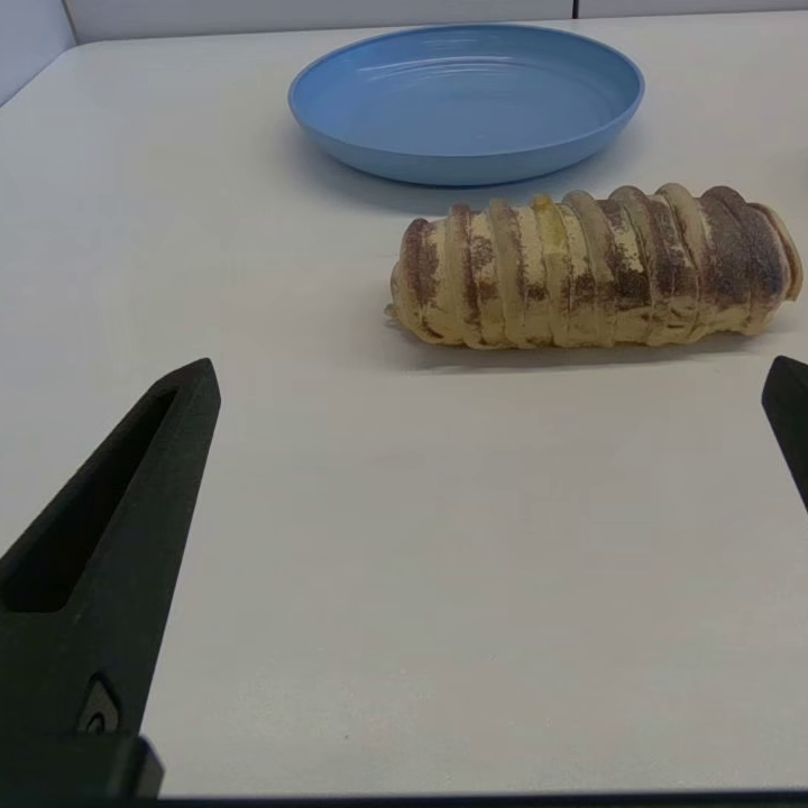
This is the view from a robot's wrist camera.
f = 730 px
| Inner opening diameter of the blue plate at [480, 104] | 0.184 metres |
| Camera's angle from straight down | 48 deg |
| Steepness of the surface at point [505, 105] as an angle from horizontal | 3 deg |
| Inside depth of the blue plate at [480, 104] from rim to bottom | 0.024 metres |
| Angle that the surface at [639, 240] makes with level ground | 16 deg |
